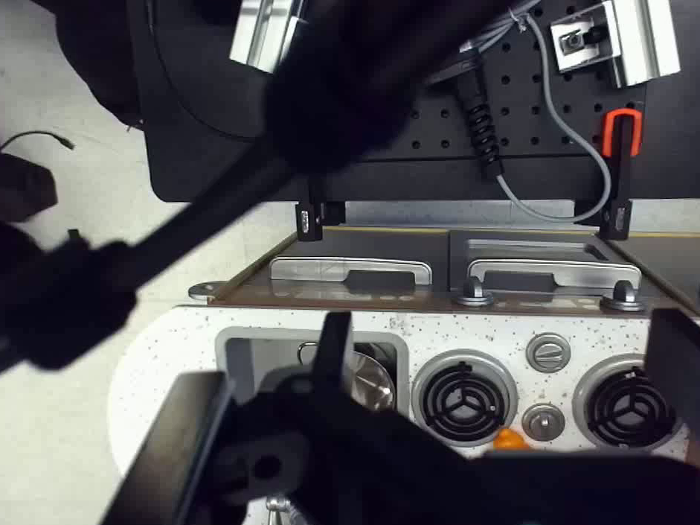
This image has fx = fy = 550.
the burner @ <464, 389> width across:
129 millimetres
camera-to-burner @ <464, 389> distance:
690 millimetres
